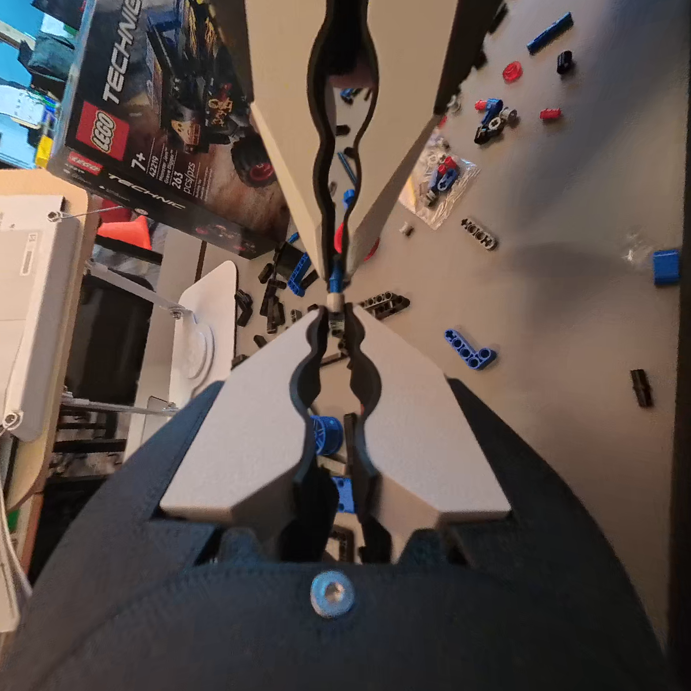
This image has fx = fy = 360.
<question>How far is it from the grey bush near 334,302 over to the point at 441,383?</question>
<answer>6 centimetres</answer>
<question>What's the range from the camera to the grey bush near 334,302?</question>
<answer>14 centimetres</answer>
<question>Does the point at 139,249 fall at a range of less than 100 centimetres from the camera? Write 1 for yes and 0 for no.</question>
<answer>0</answer>
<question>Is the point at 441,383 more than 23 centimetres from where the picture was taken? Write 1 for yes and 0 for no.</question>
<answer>0</answer>
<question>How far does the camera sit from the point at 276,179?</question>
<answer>36 centimetres</answer>
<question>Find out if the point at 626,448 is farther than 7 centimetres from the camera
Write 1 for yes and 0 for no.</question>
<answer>1</answer>
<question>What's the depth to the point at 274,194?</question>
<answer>36 centimetres</answer>
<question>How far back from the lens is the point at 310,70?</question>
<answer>11 centimetres</answer>
